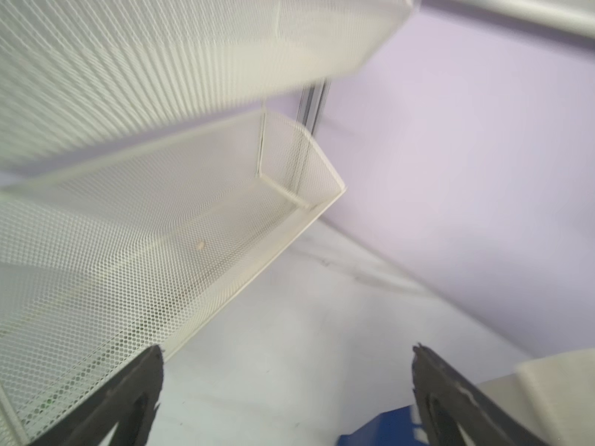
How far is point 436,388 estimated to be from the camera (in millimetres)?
82

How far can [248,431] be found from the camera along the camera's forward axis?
10.80 inches

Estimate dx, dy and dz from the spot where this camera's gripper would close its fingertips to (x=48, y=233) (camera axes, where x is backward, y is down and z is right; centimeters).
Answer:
(-8.1, -4.2, -17.9)

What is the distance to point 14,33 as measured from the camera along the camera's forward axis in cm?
6.7

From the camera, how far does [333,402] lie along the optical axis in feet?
1.014

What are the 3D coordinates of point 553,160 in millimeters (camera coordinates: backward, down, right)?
(-327, -75, 324)

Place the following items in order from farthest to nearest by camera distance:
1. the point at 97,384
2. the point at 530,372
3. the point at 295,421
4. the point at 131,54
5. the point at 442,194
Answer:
the point at 442,194, the point at 295,421, the point at 97,384, the point at 530,372, the point at 131,54

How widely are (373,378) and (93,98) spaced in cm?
38.4

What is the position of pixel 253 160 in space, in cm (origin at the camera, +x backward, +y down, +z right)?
(-33.1, -7.8, -5.9)

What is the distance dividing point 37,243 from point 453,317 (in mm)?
527

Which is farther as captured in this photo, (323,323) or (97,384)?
(323,323)

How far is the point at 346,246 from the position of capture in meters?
0.489

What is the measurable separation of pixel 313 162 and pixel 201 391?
0.290 m

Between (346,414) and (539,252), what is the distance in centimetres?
35.2

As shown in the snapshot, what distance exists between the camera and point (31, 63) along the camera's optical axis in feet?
0.237

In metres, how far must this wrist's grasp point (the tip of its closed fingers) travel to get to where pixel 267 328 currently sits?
0.276

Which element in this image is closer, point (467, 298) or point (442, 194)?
point (442, 194)

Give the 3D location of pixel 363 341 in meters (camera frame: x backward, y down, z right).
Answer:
(-0.369, 0.160, 0.095)

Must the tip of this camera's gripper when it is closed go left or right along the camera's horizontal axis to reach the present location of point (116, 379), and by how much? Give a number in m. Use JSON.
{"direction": "left", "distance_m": 0.052}

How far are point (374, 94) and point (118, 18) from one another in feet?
1.315

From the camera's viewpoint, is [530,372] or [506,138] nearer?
[530,372]

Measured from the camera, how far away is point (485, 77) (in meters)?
0.327

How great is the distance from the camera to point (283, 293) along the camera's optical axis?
15.61 inches

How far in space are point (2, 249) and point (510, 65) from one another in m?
0.516

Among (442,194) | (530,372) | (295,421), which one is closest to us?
(530,372)

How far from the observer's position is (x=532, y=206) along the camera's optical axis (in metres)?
0.360

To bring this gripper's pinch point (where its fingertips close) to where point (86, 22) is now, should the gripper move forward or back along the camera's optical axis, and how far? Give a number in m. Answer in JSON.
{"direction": "back", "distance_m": 0.019}
